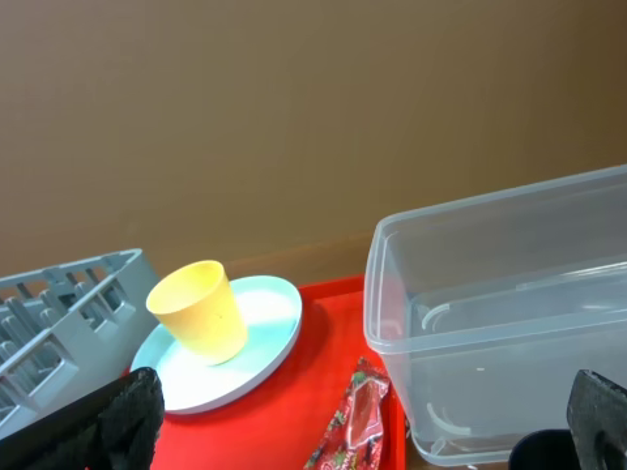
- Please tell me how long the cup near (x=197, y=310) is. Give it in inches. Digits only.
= 4.0
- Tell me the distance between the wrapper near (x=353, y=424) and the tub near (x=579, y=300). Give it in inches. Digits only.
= 8.8
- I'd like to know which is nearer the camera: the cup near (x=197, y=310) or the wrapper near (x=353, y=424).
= wrapper
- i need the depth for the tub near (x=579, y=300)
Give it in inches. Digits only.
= 14.7
